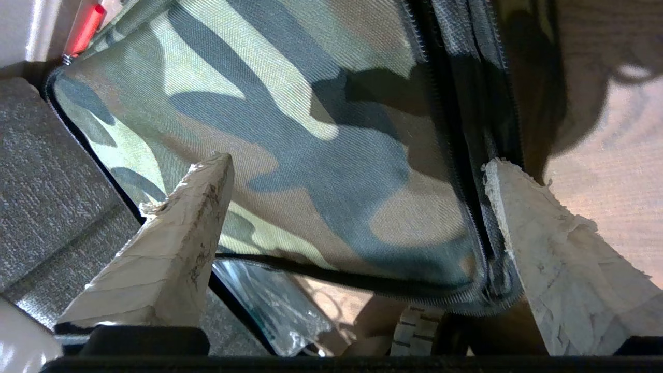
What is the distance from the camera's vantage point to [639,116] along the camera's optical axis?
23.1 centimetres

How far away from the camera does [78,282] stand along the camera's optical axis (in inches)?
21.46

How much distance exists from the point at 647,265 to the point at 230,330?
706 mm

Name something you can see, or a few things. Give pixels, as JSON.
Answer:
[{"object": "zipper", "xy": [484, 243]}]

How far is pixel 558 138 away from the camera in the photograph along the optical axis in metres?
0.268

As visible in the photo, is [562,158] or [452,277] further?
[562,158]

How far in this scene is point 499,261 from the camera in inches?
6.12

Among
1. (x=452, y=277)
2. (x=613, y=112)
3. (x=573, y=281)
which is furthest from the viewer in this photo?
(x=613, y=112)

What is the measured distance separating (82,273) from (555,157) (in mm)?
681

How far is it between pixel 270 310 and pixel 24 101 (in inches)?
21.72

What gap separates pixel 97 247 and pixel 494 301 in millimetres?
632

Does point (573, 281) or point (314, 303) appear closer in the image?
point (573, 281)

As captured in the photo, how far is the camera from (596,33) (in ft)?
0.716

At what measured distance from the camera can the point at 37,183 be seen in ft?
1.643

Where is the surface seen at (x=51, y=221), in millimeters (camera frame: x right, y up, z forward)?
(-432, -49, 507)

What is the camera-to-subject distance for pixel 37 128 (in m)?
0.509

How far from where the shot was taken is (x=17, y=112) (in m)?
0.497

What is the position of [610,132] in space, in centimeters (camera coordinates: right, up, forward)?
(20.4, 4.2, 24.6)
